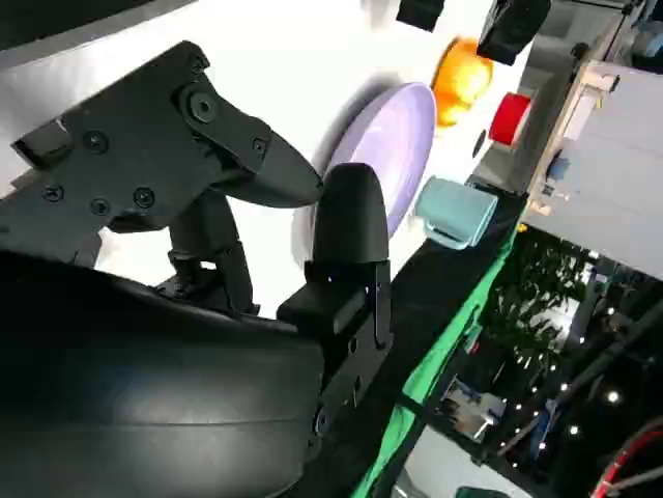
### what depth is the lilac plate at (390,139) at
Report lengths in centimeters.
38.8 cm

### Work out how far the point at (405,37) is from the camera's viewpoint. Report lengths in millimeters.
334 mm

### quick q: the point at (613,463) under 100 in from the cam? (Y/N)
N

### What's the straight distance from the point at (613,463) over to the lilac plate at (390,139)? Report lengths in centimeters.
499.2 cm

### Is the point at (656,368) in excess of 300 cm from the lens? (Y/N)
Y

